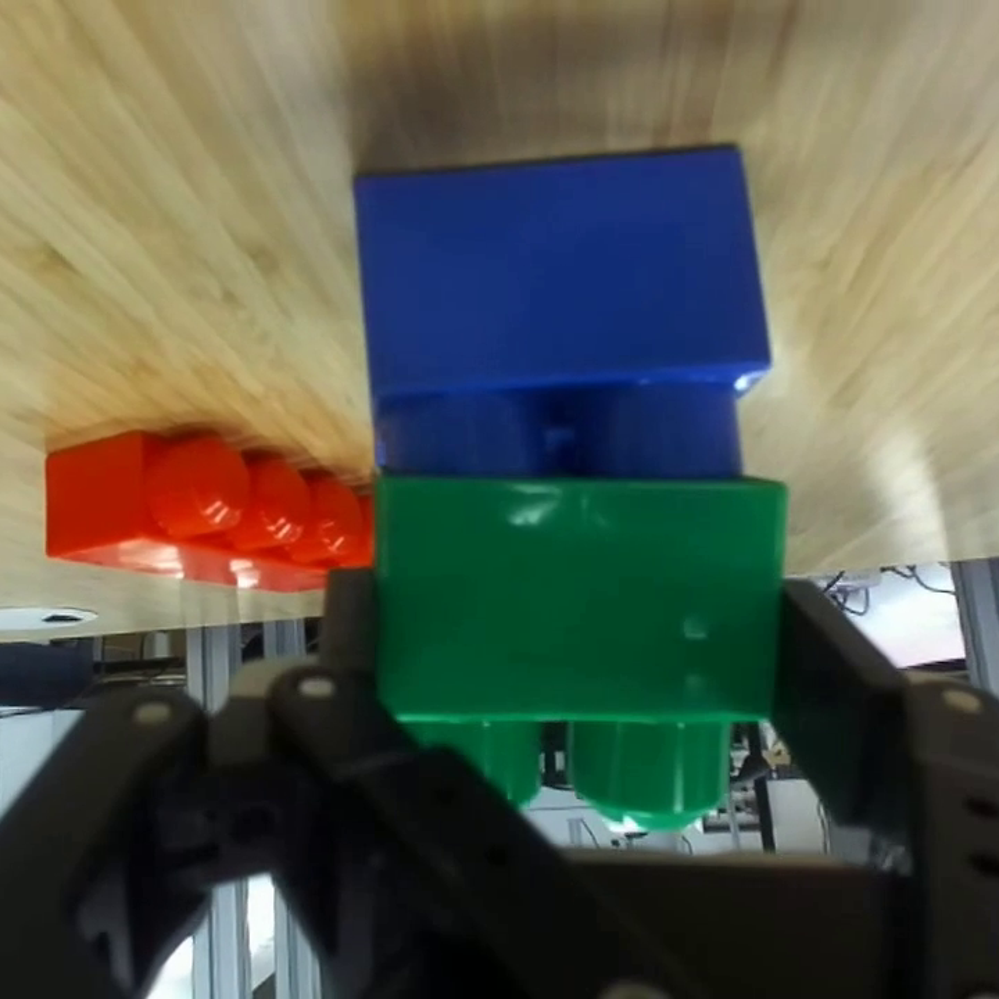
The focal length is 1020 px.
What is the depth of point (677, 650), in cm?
14.9
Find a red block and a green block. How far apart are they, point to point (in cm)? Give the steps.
Red block: pixel (171, 508), depth ≈ 28.5 cm
Green block: pixel (579, 591), depth ≈ 14.9 cm
Difference across the image ≈ 9.0 cm
Depth difference = 28.5 - 14.9 = 13.6 cm
Straight-line distance = √(difference across the image² + depth difference²) = √(9.0² + 13.6²) = 16.3 cm
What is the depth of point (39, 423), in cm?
27.7
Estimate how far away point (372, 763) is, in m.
0.100
